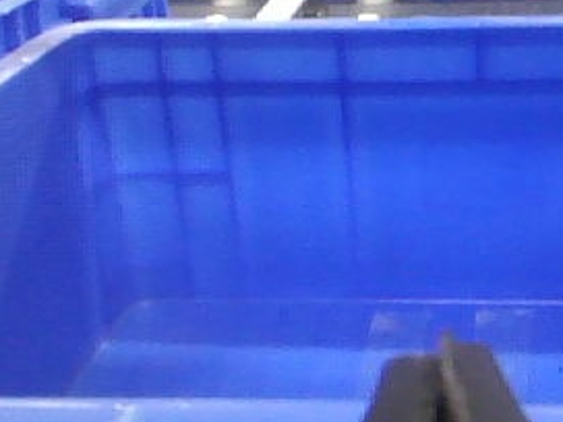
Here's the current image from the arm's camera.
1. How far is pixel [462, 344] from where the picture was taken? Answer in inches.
4 inches.
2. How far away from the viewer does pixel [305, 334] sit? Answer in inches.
Somewhere near 22 inches.
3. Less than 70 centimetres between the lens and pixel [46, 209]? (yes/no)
Yes.
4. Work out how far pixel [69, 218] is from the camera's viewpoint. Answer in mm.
525 millimetres from the camera.
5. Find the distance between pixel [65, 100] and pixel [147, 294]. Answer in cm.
Roughly 13 centimetres in a straight line.
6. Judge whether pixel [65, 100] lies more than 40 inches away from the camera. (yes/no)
No.
